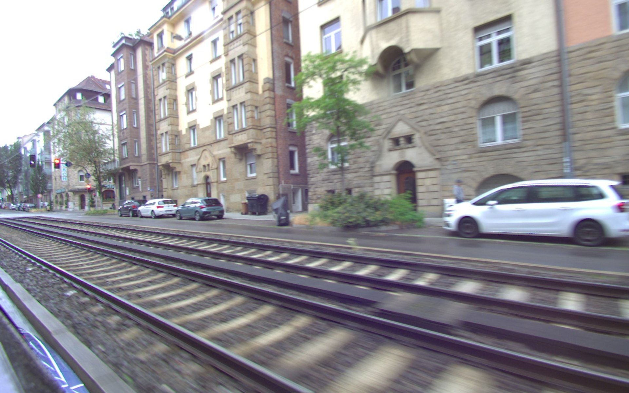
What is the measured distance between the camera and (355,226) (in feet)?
41.5

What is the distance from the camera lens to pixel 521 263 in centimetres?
900

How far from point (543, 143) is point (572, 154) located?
101 cm

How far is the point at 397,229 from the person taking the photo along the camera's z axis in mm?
12524

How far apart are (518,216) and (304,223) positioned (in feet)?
26.9

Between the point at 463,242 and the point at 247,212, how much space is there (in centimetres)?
1680

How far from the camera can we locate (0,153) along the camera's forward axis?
72385 mm

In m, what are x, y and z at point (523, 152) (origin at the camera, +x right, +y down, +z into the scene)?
(8.52, -1.67, 13.05)

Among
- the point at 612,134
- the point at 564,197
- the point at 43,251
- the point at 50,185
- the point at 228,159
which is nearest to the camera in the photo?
the point at 564,197

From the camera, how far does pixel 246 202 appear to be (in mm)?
24613

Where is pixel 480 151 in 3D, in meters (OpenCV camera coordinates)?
(7.32, -1.82, 14.03)

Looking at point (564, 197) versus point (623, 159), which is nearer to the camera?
point (564, 197)

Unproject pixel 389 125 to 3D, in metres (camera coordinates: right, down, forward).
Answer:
(4.10, -3.49, 16.70)

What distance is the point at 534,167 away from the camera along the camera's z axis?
12783 millimetres

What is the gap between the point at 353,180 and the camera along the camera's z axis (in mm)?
18324

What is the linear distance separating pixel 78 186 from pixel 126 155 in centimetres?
2344

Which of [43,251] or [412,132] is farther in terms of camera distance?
[412,132]

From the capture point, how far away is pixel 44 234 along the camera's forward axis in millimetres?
14378

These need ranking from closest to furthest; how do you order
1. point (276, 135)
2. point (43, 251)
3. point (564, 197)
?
1. point (564, 197)
2. point (43, 251)
3. point (276, 135)

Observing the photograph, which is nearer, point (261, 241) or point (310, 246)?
point (310, 246)

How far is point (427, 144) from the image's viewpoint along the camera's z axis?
1528 centimetres

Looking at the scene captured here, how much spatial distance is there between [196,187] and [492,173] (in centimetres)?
2367

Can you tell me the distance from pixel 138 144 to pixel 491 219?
37.6 m
